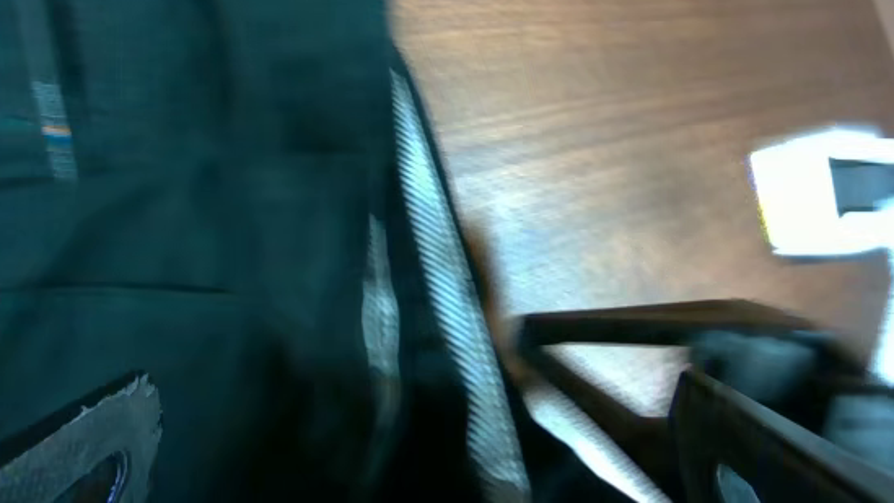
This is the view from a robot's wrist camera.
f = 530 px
range to the black cloth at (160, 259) from gripper tips ... 114 millimeters
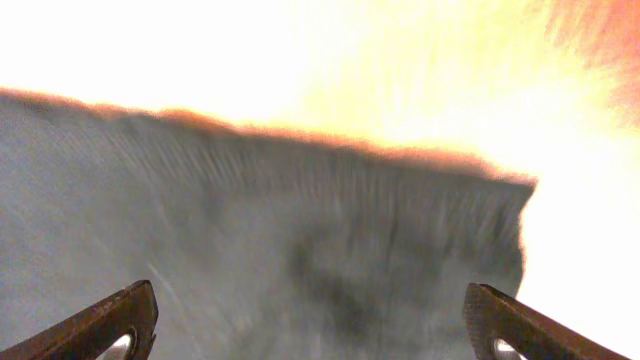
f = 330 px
range to the black cloth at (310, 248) from gripper tips ... 40 millimeters
